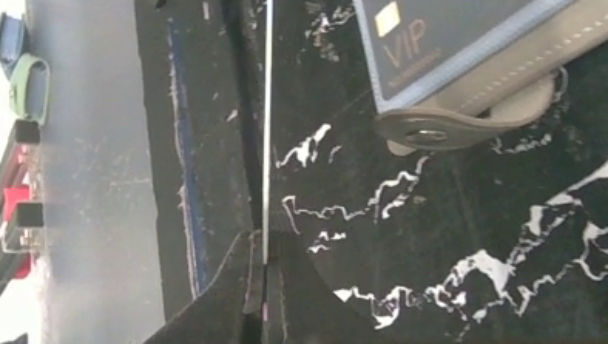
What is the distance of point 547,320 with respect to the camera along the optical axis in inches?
7.02

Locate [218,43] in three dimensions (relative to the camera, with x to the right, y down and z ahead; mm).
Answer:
(-48, -72, 371)

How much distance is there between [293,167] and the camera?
11.48 inches

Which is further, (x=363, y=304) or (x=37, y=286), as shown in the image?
(x=37, y=286)

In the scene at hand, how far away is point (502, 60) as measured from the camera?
0.608 ft

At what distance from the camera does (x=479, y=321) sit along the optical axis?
198 millimetres

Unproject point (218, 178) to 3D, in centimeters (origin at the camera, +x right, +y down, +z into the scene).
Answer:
(-4.7, 0.3, 36.2)

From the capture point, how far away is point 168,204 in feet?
1.353

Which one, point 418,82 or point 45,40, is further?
point 45,40

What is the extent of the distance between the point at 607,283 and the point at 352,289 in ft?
0.345

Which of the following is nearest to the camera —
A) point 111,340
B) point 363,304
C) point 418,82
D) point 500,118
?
point 500,118

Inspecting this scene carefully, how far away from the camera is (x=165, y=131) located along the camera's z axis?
0.427 m

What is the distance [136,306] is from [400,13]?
0.322 meters

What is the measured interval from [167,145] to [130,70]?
0.357 feet

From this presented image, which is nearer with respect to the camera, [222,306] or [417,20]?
[222,306]

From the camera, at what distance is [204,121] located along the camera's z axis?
0.380 meters

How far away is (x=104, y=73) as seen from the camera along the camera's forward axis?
1.851ft

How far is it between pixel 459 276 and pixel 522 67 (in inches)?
2.60

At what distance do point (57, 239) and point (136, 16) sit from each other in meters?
0.309

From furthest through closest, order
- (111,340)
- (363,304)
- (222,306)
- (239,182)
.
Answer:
(111,340), (239,182), (363,304), (222,306)

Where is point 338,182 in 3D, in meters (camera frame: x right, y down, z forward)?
(0.013, 0.004, 0.262)

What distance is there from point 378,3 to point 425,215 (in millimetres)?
73

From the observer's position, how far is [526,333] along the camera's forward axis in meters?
0.184
